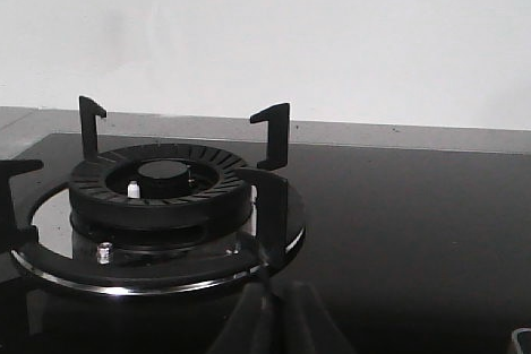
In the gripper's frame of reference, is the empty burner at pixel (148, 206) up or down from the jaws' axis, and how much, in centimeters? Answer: 5.2 down
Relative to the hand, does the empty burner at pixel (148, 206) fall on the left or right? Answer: left
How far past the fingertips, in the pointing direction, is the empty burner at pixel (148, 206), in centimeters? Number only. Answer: 17.3
